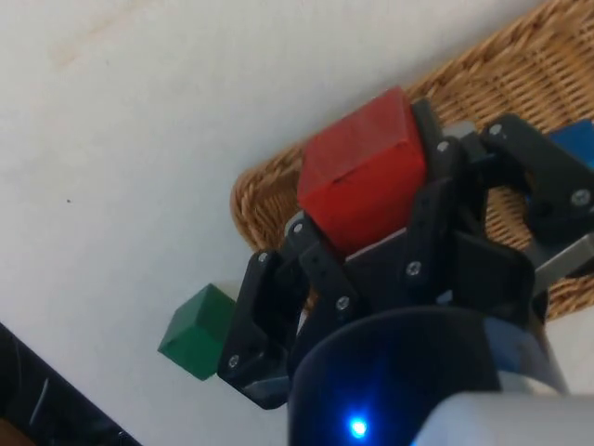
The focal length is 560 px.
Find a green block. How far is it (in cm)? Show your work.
Pixel: (192, 343)
Edge pixels: (182, 367), (220, 291)
Span in the image = sqrt((220 - 182)^2 + (367 - 291)^2) = 85 px
True span: about 6.8 cm
Depth = focal length * true span / span in the image = 560 * 6.8 / 85 = 44.8 cm
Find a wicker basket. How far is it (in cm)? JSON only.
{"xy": [533, 70], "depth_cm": 33.4}
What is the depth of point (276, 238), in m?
0.37
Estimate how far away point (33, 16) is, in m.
0.36
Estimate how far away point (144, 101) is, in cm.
39.0
